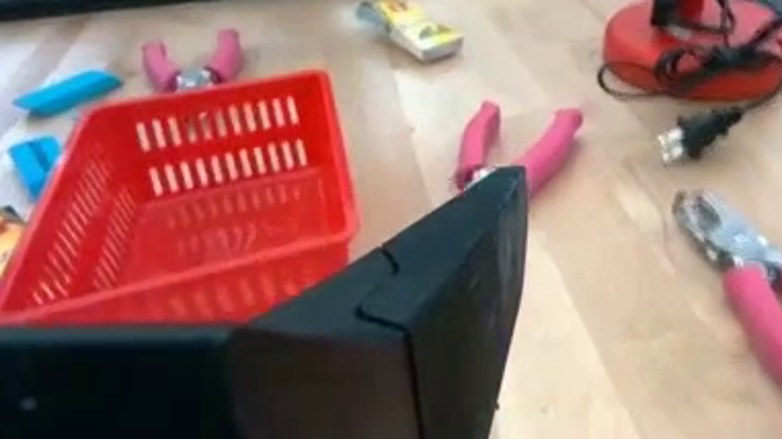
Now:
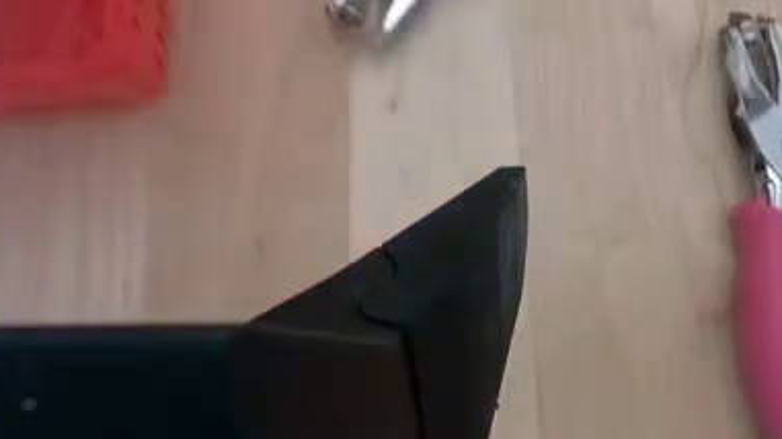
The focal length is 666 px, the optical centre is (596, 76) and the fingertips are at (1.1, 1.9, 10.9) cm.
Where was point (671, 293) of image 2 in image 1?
[702, 353]
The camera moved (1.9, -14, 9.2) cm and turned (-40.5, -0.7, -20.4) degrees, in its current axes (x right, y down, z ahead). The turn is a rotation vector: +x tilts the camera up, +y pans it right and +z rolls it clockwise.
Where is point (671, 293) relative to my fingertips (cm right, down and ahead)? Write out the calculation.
Same point in image 1: (702, 353)
Lens distortion: small
Without the rotation = (702, 353) rotated by (40.5, 0.7, 20.4) degrees = (691, -108)
Shift in y = -108 - 293 = -401 px
Pixels from centre = -108 - 76 = -184 px
Depth = (focal length * move down - pixels from centre * move ahead) / shift = (666 * (-14) - (-184) * 9.2) / (-401) = (-9324 - (-1692.8)) / (-401) = -7631.2 / (-401) = 19.0 cm
Right of the camera = (x - centre x) * depth / focal length = (671 - 596) * 19.0 / 666 = 2.1 cm
Down from the camera = (y - centre y) * depth / focal length = (293 - 76) * 19.0 / 666 = 6.2 cm
Offset = (right, down, depth) - fingertips = (2.1, 6.2, 19.0) - (1.1, 1.9, 10.9) = (1.0, 4.3, 8.1) cm
Is that point where the fingertips would close? no
